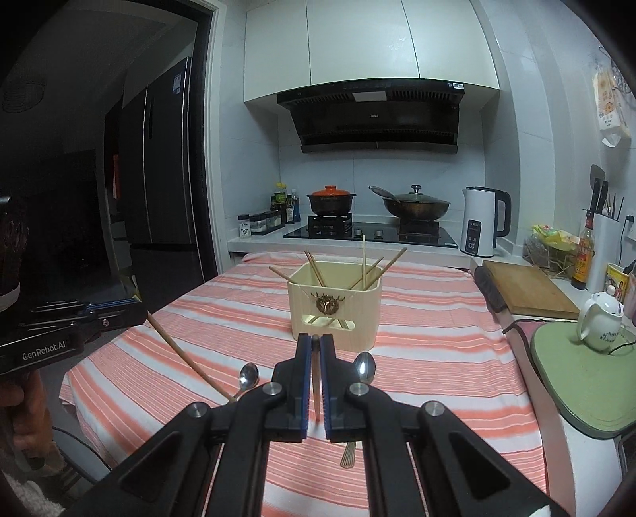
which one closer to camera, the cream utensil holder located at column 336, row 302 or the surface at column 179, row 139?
Going with the cream utensil holder located at column 336, row 302.
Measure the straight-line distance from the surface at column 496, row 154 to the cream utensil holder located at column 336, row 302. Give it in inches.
Around 45.0 inches.
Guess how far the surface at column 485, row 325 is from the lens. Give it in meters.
0.438 meters or so.
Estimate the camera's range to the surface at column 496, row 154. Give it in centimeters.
83.0 centimeters from the camera.
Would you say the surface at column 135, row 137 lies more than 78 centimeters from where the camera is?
yes
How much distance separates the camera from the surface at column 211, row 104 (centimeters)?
Roughly 81.9 centimeters.
